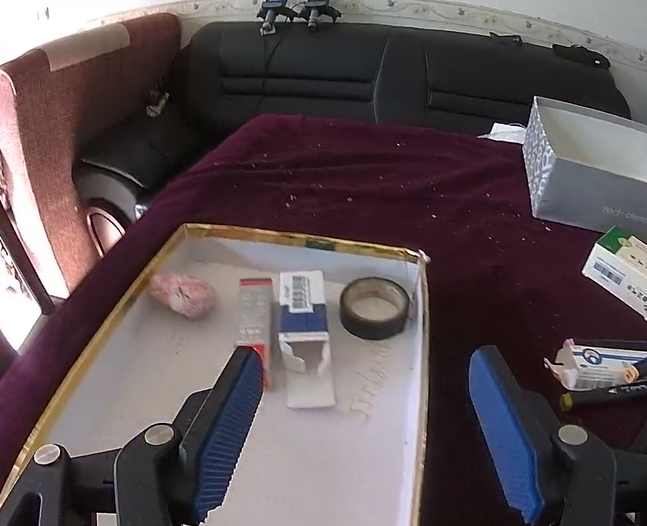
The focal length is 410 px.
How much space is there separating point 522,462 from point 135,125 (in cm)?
153.2

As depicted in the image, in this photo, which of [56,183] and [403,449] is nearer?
[403,449]

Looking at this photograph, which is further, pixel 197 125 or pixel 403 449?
pixel 197 125

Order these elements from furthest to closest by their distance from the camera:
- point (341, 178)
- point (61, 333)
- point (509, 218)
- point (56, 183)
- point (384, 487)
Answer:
point (56, 183), point (341, 178), point (509, 218), point (61, 333), point (384, 487)

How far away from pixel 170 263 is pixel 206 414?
11.32 inches

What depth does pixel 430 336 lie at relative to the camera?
31.9cm

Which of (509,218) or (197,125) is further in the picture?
(197,125)

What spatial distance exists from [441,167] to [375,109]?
0.90 meters

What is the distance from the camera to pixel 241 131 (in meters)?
0.65

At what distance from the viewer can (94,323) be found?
31.6cm

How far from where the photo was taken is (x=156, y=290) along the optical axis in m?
0.31

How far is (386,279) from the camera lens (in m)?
0.34

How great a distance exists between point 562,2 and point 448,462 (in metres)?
1.78

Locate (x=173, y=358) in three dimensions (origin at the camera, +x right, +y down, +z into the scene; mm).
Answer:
(-117, 74, 294)

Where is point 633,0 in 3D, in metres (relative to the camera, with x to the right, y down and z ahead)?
(1.302, -1.135, 1.071)

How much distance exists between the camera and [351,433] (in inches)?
9.82

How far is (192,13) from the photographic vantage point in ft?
4.99

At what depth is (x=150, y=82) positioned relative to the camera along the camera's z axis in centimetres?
140.6

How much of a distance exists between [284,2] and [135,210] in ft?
3.22

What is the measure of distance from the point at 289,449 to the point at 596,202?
43.7 centimetres

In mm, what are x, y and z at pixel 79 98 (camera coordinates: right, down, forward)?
(-821, -528, 1082)

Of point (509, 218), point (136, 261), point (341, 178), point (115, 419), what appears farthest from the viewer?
point (341, 178)

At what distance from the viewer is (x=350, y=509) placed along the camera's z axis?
0.684 ft
